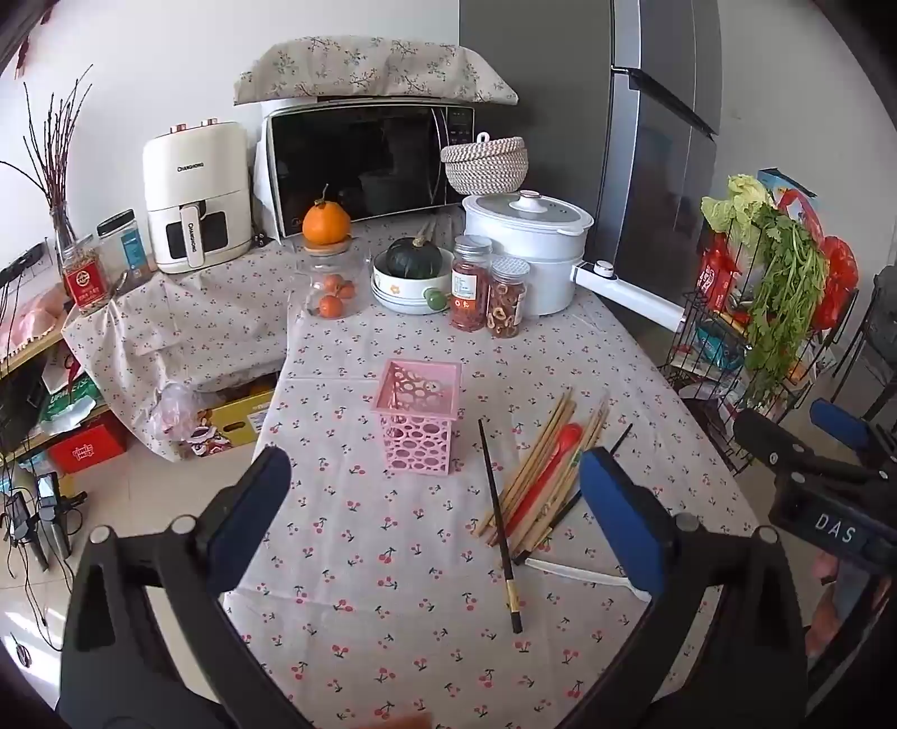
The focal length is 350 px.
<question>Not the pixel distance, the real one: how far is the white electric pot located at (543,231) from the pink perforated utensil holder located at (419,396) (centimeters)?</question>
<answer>30.9 centimeters</answer>
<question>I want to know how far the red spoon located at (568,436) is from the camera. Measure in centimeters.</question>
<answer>38.3 centimeters</answer>
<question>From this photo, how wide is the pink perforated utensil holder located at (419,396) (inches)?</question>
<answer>2.8 inches</answer>
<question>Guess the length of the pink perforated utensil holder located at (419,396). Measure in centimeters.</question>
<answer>11.7 centimeters</answer>
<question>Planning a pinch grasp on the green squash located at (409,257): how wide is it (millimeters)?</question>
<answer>100 millimeters</answer>
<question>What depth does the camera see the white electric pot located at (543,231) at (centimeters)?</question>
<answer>47.7 centimeters</answer>
